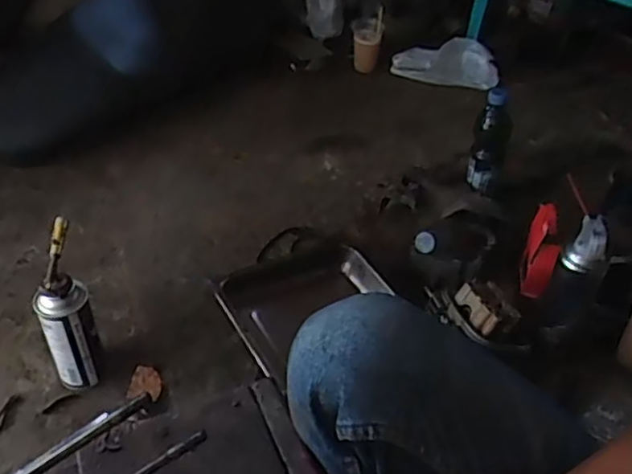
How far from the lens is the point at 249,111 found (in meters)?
1.539

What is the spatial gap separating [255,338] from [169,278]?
25.2 cm

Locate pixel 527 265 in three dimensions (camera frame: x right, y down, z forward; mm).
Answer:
(333, 45, 1007)

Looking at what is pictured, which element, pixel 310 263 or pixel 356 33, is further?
pixel 356 33

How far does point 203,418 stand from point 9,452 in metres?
0.452

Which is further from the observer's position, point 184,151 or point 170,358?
point 184,151

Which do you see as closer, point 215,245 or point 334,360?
point 334,360

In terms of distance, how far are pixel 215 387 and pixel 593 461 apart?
609 millimetres

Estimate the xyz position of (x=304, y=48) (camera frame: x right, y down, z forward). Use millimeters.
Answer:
(-29, -464, 1576)

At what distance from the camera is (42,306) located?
0.814 meters

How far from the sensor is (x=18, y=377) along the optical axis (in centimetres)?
93.9

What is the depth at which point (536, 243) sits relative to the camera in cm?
98.4

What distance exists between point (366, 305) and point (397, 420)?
7.7 cm

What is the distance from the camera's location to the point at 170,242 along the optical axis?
1.130 m

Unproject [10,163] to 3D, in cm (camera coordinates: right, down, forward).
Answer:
(-62.8, -15.1, 131.4)

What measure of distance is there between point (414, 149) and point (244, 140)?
0.424 metres

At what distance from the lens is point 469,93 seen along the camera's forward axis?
1.524m

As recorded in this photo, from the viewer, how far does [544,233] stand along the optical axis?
96.5 cm

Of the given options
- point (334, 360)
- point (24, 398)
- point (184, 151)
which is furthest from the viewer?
point (184, 151)

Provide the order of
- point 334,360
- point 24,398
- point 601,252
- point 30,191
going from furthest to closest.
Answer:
1. point 30,191
2. point 24,398
3. point 601,252
4. point 334,360

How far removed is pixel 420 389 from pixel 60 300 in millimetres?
575

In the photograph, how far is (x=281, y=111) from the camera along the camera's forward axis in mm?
1554

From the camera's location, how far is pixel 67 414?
2.918 feet
